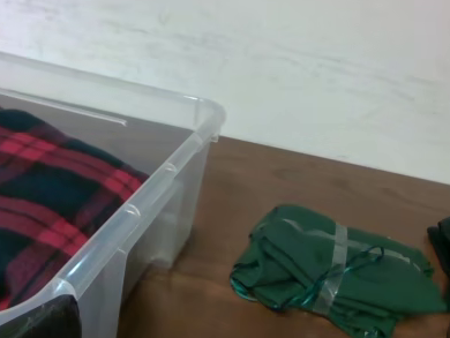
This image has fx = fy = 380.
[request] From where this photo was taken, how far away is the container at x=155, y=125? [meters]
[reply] 0.357 meters
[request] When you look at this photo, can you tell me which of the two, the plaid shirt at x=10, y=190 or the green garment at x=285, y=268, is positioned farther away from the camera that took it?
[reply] the green garment
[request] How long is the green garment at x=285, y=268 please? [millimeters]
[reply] 164 millimeters
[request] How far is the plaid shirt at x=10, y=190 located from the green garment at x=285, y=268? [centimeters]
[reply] 20.6 centimeters
